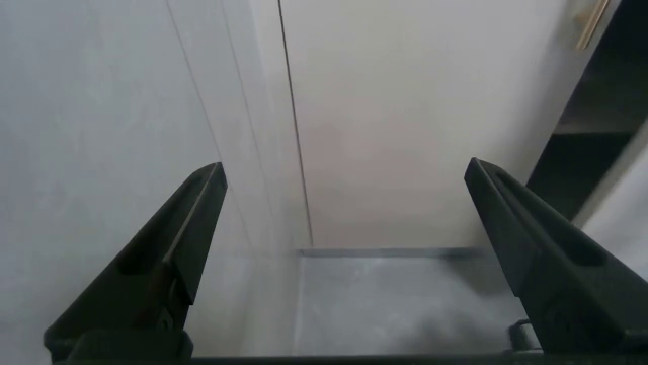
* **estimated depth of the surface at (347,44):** 411 millimeters
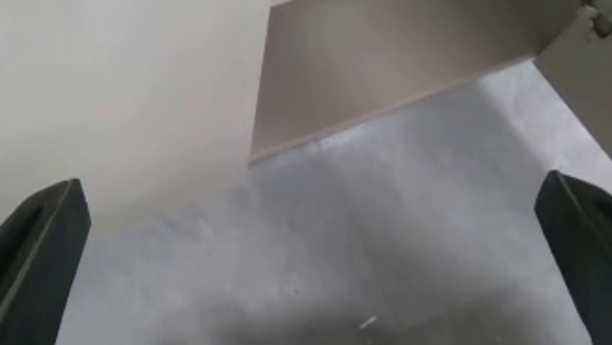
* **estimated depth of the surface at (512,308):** 769 millimeters
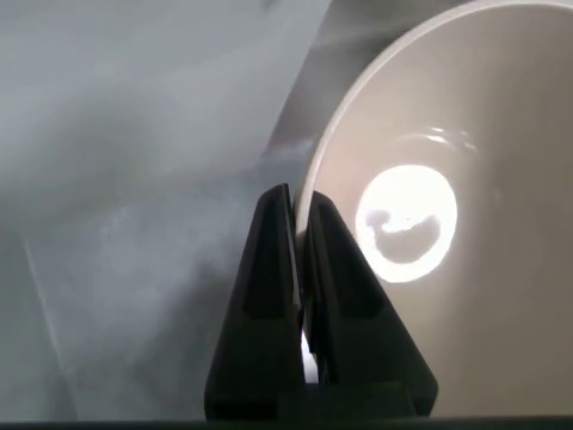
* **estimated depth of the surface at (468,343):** 162 millimeters
